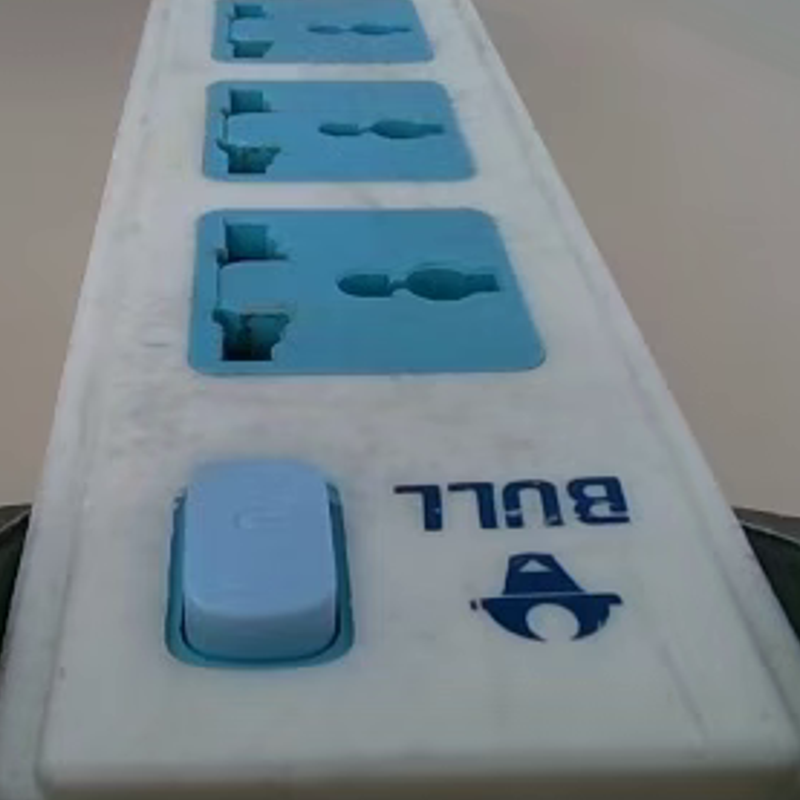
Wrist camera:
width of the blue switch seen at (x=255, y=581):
1 cm.
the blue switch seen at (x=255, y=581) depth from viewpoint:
7 cm.
